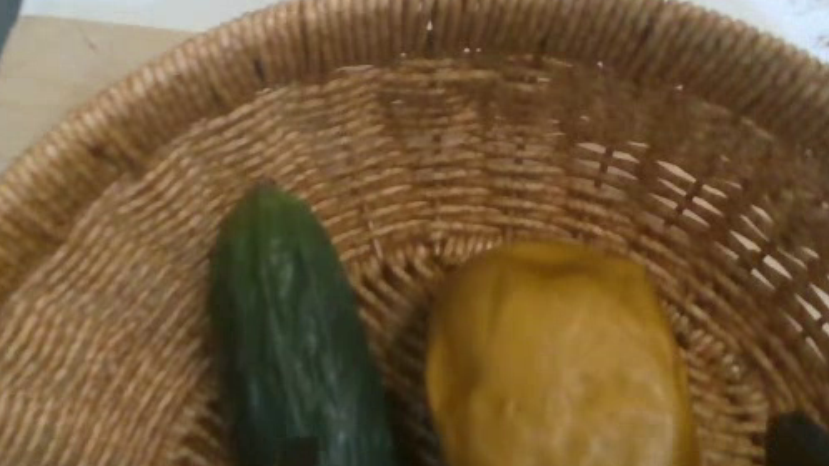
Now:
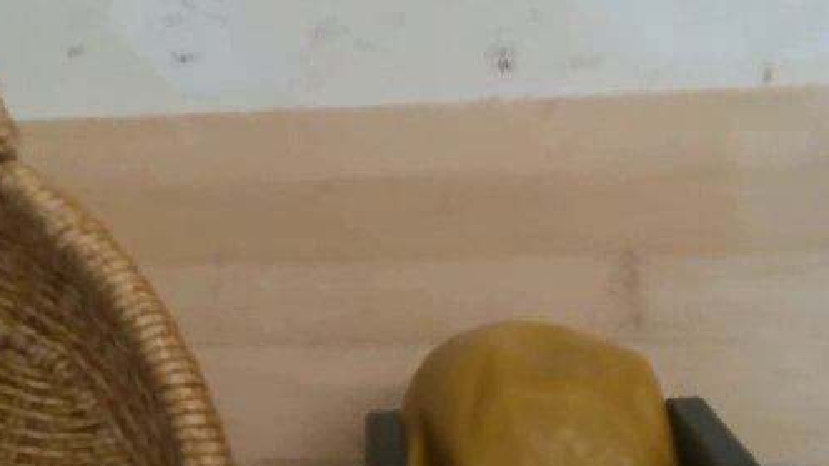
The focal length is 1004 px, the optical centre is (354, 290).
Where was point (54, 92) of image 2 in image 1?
hidden
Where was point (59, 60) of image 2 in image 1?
hidden
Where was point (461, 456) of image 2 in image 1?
moved
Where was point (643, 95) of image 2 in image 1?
out of view
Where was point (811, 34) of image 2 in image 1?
out of view
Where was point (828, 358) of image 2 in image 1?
out of view
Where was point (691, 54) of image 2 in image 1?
out of view
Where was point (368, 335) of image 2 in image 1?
out of view
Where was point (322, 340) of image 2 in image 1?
out of view
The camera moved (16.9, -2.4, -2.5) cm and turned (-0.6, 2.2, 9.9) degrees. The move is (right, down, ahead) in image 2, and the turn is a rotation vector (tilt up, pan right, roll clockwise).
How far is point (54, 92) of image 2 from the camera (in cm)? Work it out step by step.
Same point in image 1: hidden, so can't triangulate
Depth ≈ 32.4 cm
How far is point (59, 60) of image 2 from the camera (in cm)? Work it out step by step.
Same point in image 1: hidden, so can't triangulate
Depth ≈ 32.6 cm
